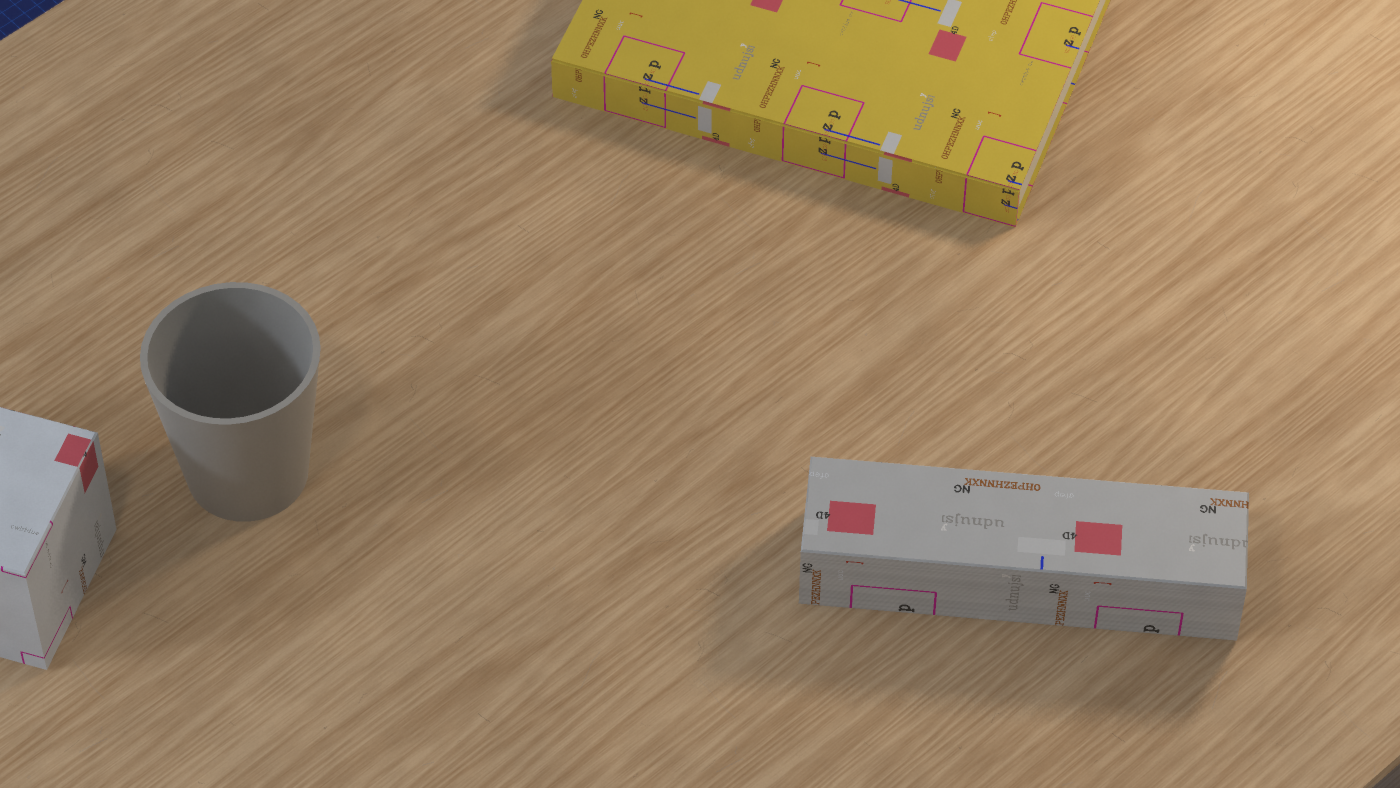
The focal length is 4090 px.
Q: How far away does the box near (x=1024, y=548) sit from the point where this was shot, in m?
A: About 1.64 m from the camera.
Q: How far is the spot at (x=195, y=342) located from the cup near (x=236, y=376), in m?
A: About 0.03 m.
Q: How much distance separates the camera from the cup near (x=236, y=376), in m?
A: Maybe 1.70 m.
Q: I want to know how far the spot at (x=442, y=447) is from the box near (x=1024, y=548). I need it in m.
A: 0.25 m
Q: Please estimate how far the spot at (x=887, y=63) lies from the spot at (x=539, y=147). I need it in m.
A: roughly 0.16 m
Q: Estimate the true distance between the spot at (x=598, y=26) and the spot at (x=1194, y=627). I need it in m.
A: They're about 0.40 m apart.
